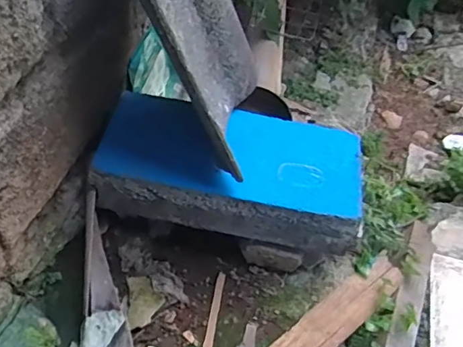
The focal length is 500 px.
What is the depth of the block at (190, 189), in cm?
81.1
